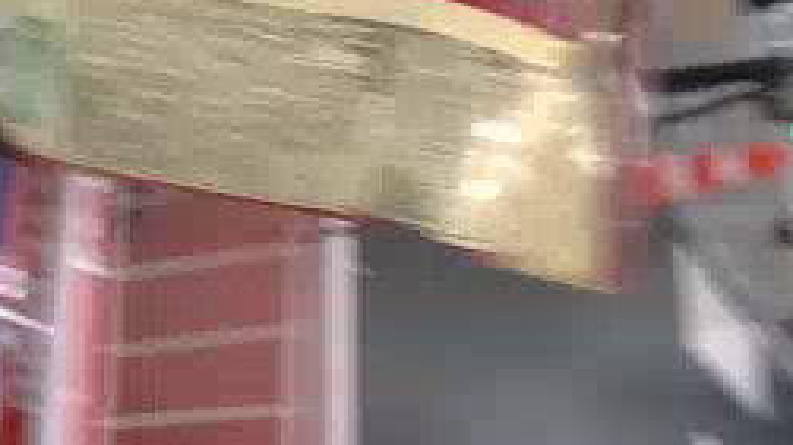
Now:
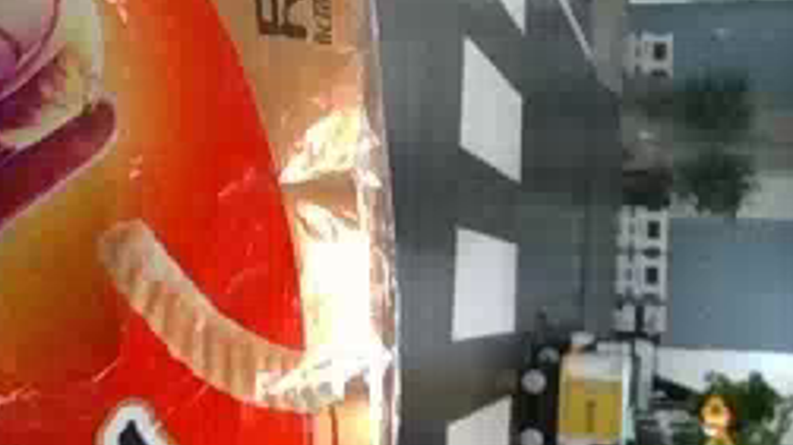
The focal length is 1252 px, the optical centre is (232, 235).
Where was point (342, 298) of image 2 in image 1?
out of view
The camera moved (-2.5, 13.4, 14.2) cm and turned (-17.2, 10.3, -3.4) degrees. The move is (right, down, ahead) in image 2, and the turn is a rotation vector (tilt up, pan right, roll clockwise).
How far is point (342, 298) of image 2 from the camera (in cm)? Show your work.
In image 1: out of view, so can't triangulate
Depth by eye ~ 16.6 cm
